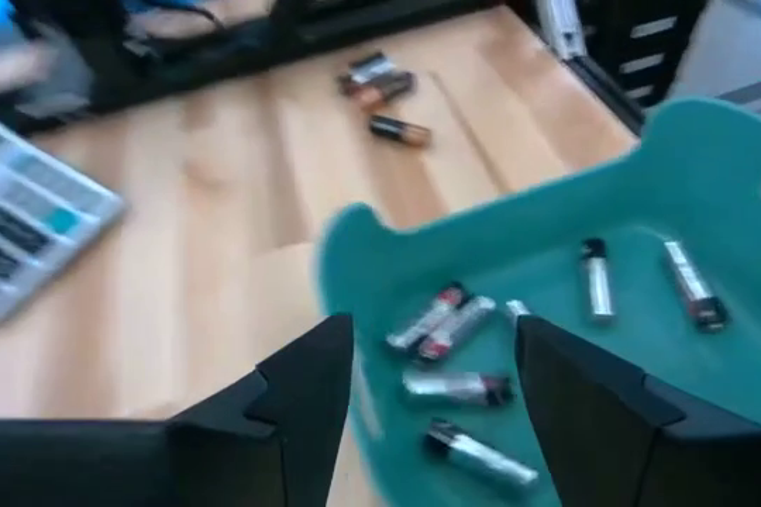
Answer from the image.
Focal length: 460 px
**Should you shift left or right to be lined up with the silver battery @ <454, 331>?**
Right.

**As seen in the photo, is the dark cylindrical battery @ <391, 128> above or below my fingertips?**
Above.

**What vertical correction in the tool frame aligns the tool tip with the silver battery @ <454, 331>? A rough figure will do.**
Down by 0.06 m.

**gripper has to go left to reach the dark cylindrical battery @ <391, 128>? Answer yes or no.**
Yes.

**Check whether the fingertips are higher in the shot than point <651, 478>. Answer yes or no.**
Yes.

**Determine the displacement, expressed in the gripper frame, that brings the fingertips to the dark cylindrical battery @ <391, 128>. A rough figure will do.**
Left by 0.02 m / up by 0.03 m / forward by 0.26 m.

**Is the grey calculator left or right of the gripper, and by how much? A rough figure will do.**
Left by 0.28 m.

